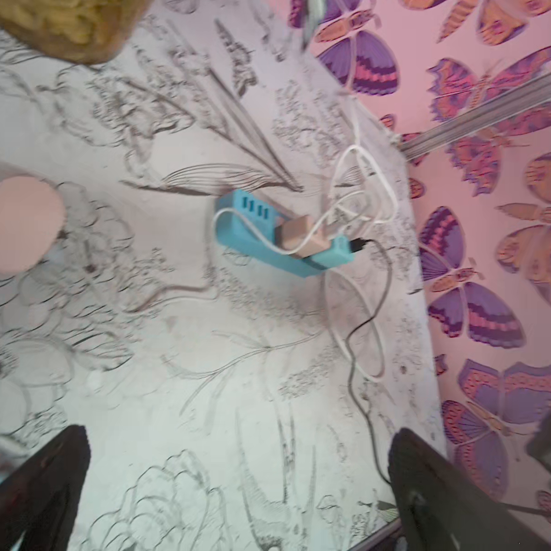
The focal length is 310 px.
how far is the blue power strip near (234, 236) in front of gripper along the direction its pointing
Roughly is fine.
Roughly 22 cm.

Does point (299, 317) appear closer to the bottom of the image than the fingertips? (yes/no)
No.

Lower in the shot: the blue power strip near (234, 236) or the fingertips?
The fingertips.

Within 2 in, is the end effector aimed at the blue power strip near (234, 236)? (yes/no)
Yes.

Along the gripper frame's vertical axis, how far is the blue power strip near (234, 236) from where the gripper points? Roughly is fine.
Down: 2 cm.

